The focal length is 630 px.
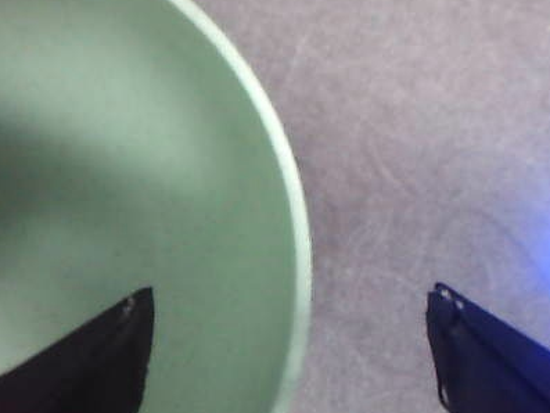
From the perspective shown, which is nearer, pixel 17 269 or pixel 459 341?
pixel 459 341

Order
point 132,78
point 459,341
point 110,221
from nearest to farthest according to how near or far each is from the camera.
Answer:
point 459,341 → point 132,78 → point 110,221

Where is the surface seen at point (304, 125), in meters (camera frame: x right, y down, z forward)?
(0.012, -0.033, 0.251)

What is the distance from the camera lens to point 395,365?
248 mm

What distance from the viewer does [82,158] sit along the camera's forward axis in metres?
0.204

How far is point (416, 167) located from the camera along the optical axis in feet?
0.830

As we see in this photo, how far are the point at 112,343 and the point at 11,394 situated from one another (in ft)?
0.066

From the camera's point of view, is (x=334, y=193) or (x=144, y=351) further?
(x=334, y=193)

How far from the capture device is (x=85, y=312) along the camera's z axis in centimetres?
22.1

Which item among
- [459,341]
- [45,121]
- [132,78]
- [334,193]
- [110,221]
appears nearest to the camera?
[459,341]

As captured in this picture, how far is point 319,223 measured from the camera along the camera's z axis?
9.84 inches

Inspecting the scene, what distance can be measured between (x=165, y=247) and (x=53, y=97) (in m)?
0.057

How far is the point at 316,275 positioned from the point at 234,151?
107mm

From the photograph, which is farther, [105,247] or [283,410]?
[105,247]

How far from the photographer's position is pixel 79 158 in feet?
0.670

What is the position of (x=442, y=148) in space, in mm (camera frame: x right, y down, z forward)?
(68, -24, 254)

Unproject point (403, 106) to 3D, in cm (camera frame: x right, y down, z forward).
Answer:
(5.3, -4.1, 25.5)

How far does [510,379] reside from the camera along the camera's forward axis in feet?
0.312

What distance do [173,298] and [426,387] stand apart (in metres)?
0.111

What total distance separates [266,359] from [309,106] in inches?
5.27

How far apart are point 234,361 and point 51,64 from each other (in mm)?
97

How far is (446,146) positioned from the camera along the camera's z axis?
25.4 cm

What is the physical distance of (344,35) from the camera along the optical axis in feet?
0.835
